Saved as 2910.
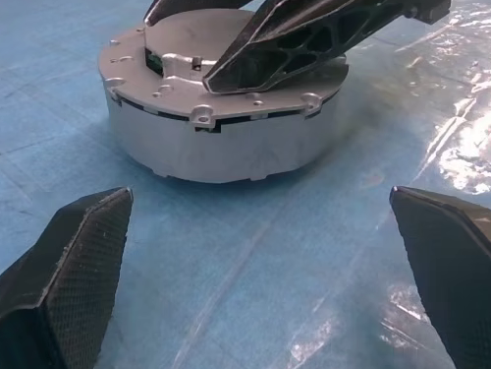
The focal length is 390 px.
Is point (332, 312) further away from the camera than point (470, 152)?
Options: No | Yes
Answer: No
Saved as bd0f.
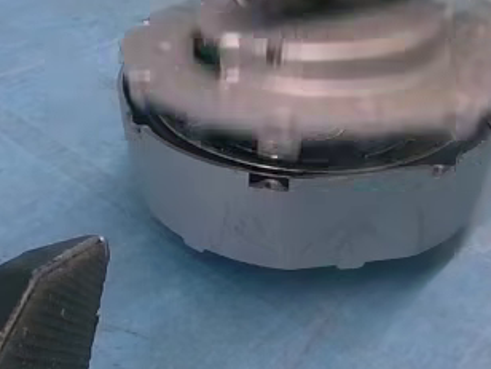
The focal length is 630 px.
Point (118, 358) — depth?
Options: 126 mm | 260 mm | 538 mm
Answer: 126 mm
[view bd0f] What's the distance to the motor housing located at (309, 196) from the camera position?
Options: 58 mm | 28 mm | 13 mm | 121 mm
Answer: 121 mm
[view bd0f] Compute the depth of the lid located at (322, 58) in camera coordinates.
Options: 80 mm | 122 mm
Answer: 122 mm
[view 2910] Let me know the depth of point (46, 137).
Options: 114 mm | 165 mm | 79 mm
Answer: 165 mm
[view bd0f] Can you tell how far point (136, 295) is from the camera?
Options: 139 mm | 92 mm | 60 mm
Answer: 139 mm
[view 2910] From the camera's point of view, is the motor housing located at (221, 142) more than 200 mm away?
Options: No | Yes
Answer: No
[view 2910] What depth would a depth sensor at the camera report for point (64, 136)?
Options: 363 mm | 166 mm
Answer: 166 mm
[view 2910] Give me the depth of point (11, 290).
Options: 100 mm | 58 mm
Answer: 58 mm
